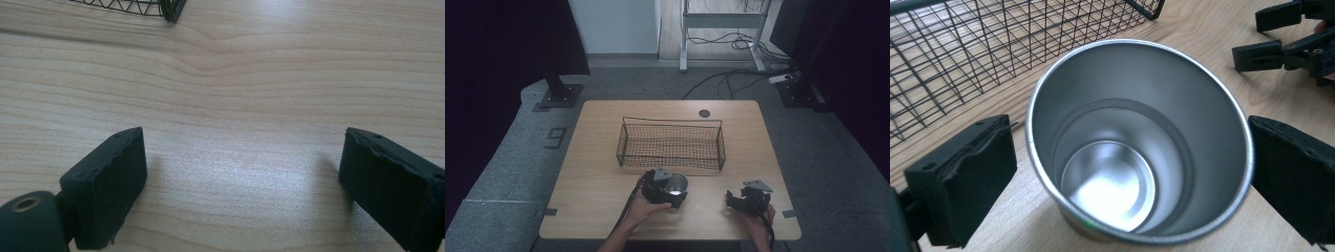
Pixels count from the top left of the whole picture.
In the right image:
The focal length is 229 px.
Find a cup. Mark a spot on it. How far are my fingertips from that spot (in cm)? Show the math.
Where the fingertips would meet: pixel (1122, 116), depth ≈ 10.8 cm
Cup: pixel (1137, 142), depth ≈ 14.3 cm
Forward = object depth - fingertip depth = 14.3 - 10.8 = 3.5 cm
Right of the fingertips ≈ 1.1 cm
Down from the fingertips ≈ 1.5 cm
Total distance = sqrt(forward^2 + right^2 + down^2) = sqrt(3.5^2 + 1.1^2 + 1.5^2) = 4.0 cm
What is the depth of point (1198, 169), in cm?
10.8
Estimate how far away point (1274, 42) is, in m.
0.190
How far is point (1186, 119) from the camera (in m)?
0.114
